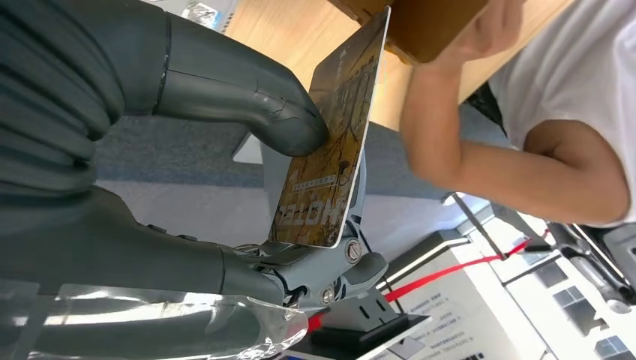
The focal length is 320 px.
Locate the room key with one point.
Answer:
[334,150]

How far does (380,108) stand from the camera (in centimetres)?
43.2
